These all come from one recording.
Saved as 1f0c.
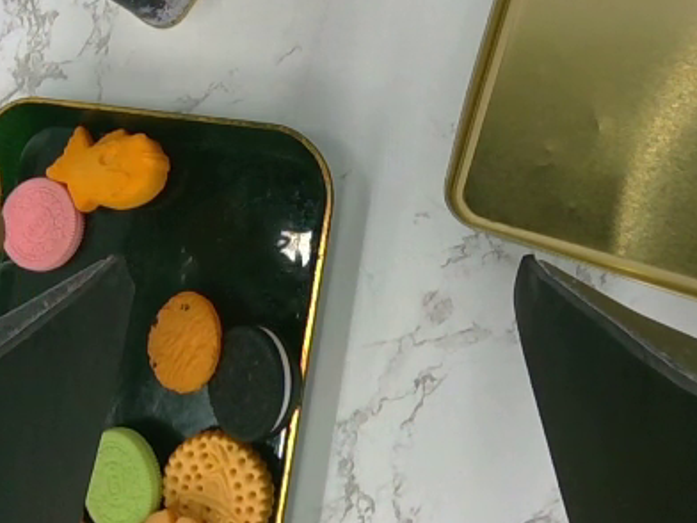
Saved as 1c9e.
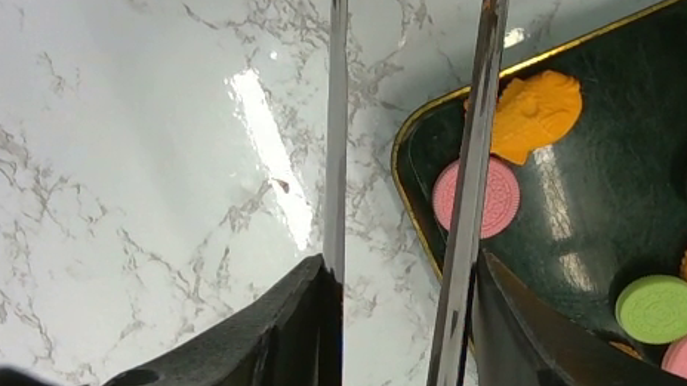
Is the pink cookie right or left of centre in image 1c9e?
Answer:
right
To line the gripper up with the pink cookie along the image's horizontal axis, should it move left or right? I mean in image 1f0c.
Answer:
left
